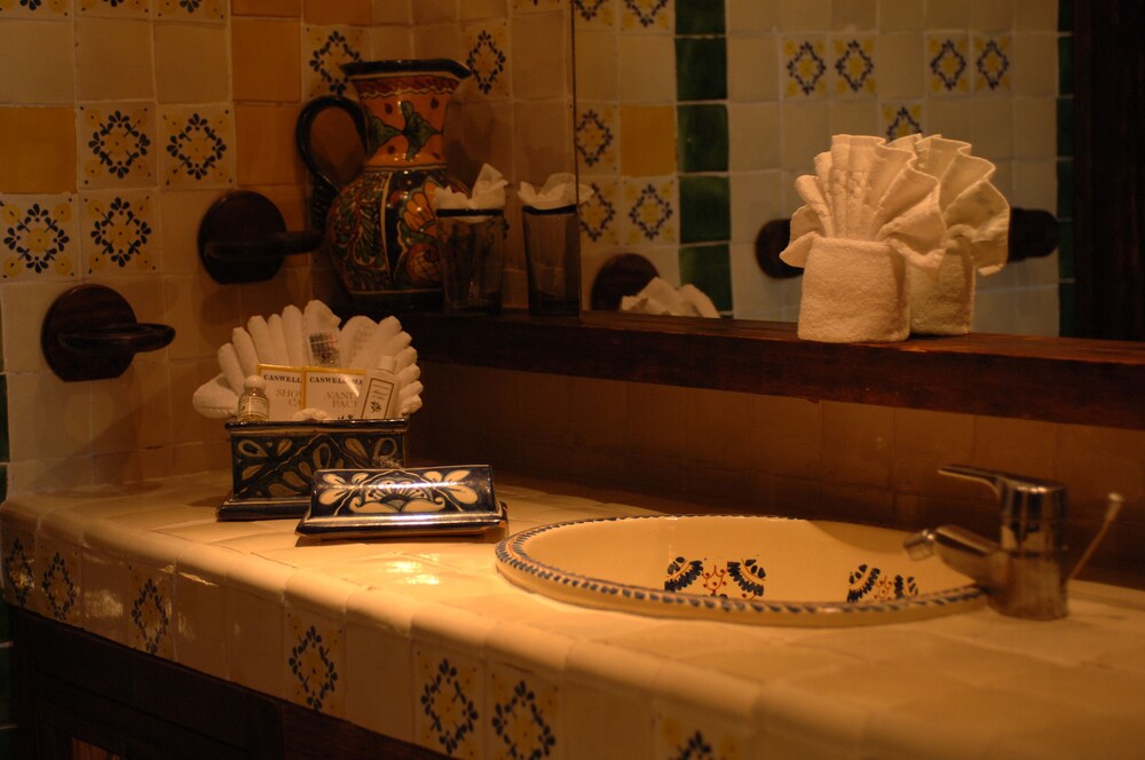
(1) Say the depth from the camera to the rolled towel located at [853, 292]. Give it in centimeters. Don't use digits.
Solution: two hundred one centimetres
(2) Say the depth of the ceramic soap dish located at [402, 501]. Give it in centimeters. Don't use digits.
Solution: two hundred thirteen centimetres
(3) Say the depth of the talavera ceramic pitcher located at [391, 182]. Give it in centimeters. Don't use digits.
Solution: two hundred fifty-one centimetres
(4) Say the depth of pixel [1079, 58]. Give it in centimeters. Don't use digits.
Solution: two hundred four centimetres
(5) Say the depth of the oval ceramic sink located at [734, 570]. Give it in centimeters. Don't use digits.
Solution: two hundred ten centimetres
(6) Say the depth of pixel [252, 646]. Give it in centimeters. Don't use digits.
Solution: two hundred two centimetres
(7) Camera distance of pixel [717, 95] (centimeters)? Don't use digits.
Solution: two hundred thirty-three centimetres
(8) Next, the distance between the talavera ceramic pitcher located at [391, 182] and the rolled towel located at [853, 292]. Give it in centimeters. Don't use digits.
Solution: sixty-nine centimetres
